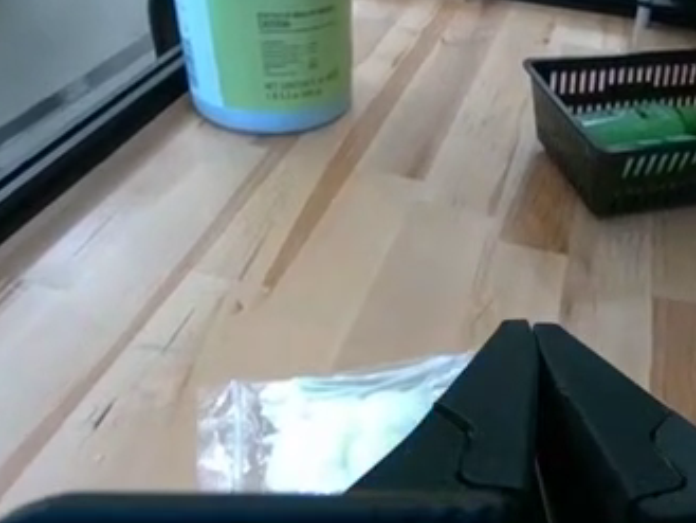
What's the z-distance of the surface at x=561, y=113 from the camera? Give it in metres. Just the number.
0.369
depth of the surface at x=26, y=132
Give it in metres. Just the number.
2.326
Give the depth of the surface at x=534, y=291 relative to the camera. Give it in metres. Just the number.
0.330
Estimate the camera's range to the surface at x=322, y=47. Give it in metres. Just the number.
0.424
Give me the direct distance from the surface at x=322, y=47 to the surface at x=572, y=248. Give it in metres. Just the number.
0.196
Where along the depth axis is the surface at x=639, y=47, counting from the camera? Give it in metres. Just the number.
0.561
